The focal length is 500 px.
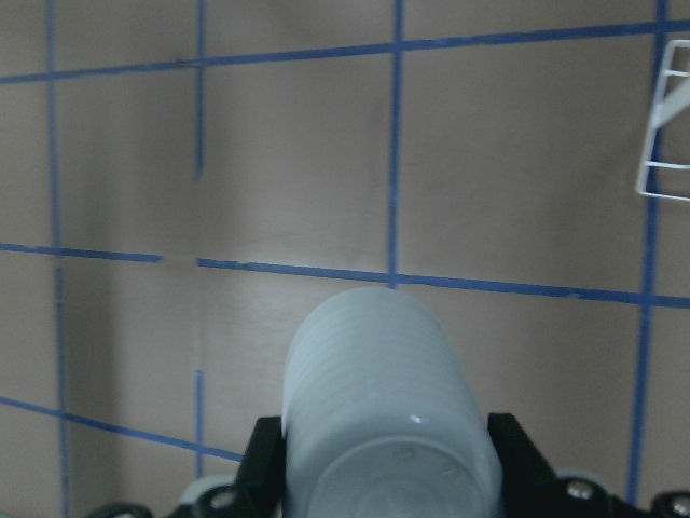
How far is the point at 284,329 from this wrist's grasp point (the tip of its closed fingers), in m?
0.489

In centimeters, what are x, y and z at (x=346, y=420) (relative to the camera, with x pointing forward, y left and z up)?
(12.0, 0.0, -3.9)

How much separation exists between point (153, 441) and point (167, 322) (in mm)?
172

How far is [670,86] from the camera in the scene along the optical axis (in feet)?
1.451

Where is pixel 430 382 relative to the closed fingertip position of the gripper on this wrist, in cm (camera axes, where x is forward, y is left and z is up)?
(-2.8, -1.0, 2.5)

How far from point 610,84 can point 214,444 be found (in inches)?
24.79

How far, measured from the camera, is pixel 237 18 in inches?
24.46

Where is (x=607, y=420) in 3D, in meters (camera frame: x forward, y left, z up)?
(0.477, -0.248, -0.154)

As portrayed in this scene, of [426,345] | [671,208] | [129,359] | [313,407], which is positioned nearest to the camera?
[313,407]

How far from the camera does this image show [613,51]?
0.461 metres

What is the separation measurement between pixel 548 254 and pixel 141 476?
0.617m

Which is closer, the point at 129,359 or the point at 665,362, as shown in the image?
the point at 665,362

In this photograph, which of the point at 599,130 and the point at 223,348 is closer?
the point at 599,130

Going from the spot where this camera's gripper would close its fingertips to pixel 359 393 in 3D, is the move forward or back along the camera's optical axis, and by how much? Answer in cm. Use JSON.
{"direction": "back", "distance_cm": 3.3}

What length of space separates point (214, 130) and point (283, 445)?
0.560 m

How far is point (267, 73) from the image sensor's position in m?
0.604

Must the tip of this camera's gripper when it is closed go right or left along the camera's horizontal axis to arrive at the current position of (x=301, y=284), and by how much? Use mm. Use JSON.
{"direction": "left", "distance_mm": 70}

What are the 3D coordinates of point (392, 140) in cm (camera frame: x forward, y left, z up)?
(56.0, -5.1, 13.2)

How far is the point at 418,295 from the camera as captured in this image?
0.555 meters

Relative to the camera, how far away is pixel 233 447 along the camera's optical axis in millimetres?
675

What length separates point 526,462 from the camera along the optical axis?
0.403 ft

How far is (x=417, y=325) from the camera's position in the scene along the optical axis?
0.164 m

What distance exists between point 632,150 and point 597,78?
0.075 meters

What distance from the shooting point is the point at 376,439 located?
11.7cm

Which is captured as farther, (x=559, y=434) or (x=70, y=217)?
(x=70, y=217)

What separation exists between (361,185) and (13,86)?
54.8 cm

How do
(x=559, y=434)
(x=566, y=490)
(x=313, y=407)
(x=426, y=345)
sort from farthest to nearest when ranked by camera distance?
(x=559, y=434) → (x=426, y=345) → (x=313, y=407) → (x=566, y=490)
